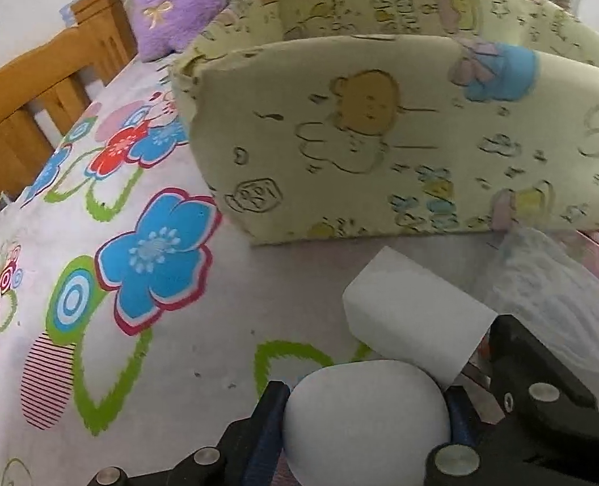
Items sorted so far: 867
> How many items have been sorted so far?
So far, 867 items have been sorted.
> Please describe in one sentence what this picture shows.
A black gripper is positioned over a bed with a floral sheet, with white objects, a patterned pale yellow box and a clear plastic bag nearby.
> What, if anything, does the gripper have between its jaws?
The gripper has a white, rounded object between its jaws.
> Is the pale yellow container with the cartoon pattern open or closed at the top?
The container is open at the top.
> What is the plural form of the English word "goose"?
Geese
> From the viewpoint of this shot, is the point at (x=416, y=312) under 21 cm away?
Yep
